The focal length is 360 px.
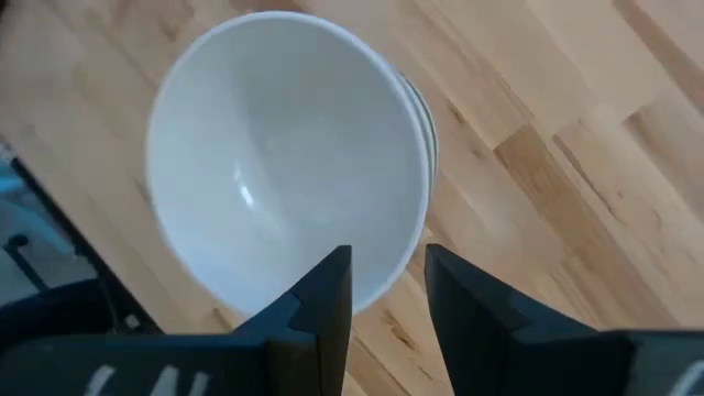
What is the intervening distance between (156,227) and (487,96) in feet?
1.294

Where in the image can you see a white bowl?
(284,165)

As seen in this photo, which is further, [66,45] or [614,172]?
[66,45]

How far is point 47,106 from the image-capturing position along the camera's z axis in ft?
1.415

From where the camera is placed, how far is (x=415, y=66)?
317 mm

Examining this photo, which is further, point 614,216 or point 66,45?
point 66,45

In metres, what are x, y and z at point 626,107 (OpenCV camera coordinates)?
(0.214, -0.073, 0.283)

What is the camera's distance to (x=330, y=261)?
90 mm

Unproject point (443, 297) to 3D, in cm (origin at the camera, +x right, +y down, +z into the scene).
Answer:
(2.1, 2.4, 8.8)

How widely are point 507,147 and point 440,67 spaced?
3.60 inches

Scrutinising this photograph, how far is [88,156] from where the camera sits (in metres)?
0.433

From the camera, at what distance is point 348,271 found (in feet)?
0.295

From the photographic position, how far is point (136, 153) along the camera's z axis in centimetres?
41.3

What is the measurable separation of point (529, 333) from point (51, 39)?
1.831 feet

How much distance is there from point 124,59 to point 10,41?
0.165m

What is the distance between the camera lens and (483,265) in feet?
1.117

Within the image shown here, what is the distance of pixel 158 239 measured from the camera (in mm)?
433

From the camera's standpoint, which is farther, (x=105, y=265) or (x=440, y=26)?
(x=105, y=265)
